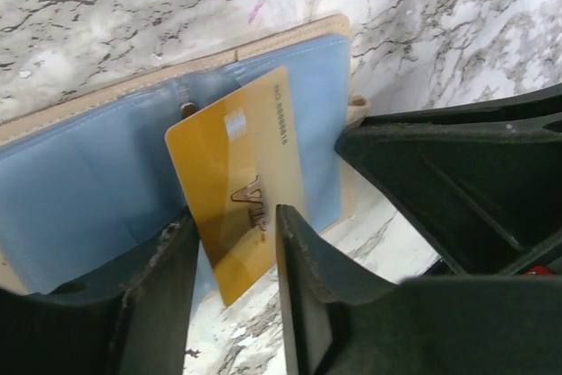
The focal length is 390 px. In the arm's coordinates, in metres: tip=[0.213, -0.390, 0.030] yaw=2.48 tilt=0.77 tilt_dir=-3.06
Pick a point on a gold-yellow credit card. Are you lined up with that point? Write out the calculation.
Gold-yellow credit card: at (237, 155)
Spot straight below the gripper: (238, 212)
Error right in the picture ≈ 0.001 m
Error up in the picture ≈ 0.023 m
Picture right, in the arm's axes = (cos(yaw), sin(yaw)) = (cos(2.48), sin(2.48)) = (-0.789, 0.614)
Picture up, in the arm's axes = (-sin(yaw), cos(yaw)) = (-0.614, -0.789)
Move = error right × picture right + error up × picture up = 0.001 × (-0.789, 0.614) + 0.023 × (-0.614, -0.789) = (-0.015, -0.018) m
Goal = tip + move = (0.213, -0.390) + (-0.015, -0.018) = (0.198, -0.408) m
Length of the move = √((-0.015)² + (-0.018)²) = 0.023 m
Lined up (within 0.02 m)? 0.023 ≥ 0.02, so no
